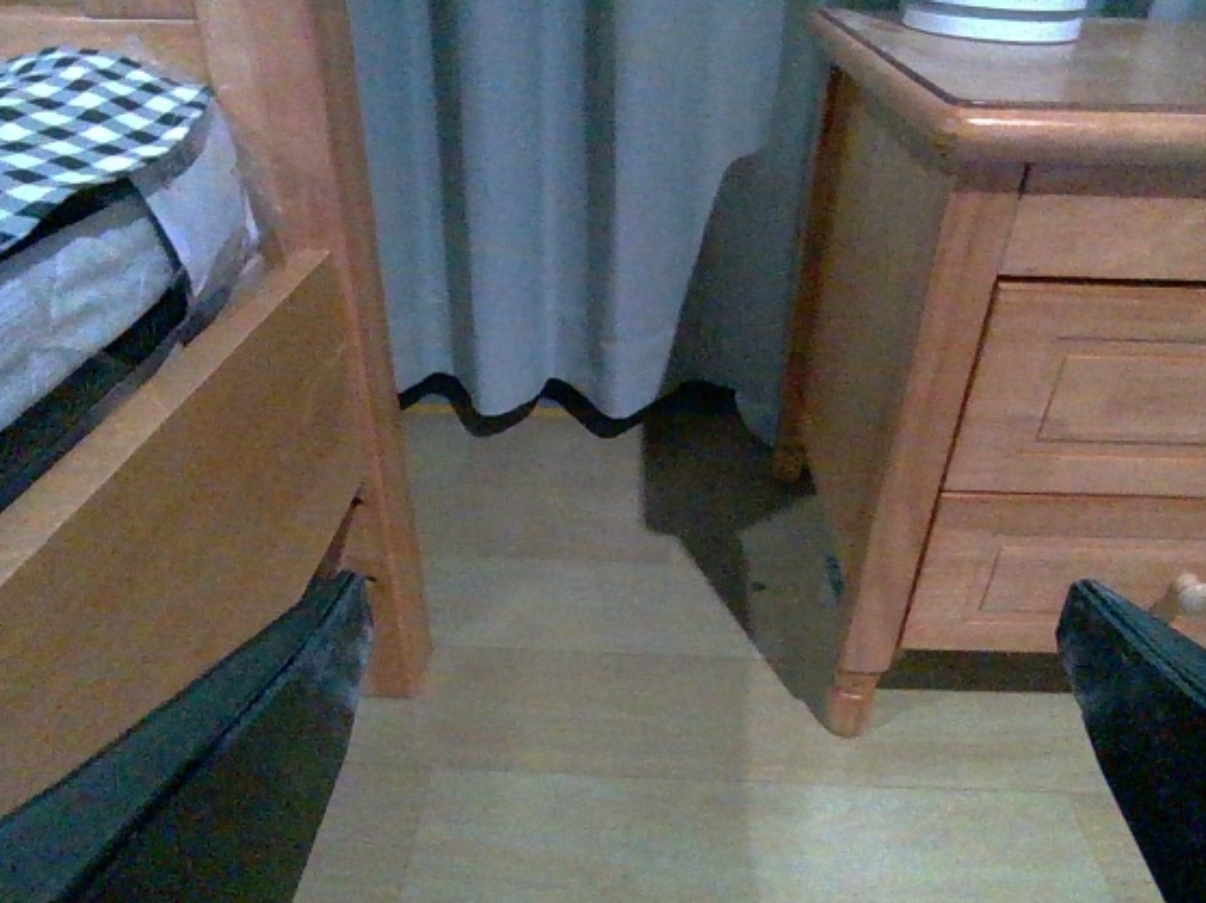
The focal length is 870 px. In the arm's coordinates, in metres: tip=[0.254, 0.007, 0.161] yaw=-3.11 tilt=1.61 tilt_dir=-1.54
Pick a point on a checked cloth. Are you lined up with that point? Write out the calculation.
Checked cloth: at (52, 135)
Where the gripper would land, going straight down: below the image
Gap right in the image ~ -0.254 m
Gap up in the image ~ 0.301 m
Image right, in the arm's axes = (cos(yaw), sin(yaw)) = (cos(-3.11), sin(-3.11)) = (-1.000, -0.032)
Image up, in the arm's axes = (-sin(yaw), cos(yaw)) = (0.032, -1.000)
Move = gap right * image right + gap up * image up = -0.254 * (-1.000, -0.032) + 0.301 * (0.032, -1.000) = (0.264, -0.293) m
Goal = tip + move = (0.254, 0.007) + (0.264, -0.293) = (0.518, -0.286) m
Length of the move = sqrt(0.264**2 + (-0.293)**2) = 0.394 m
Lined up (within 0.02 m)? 0.394 >= 0.02, so no
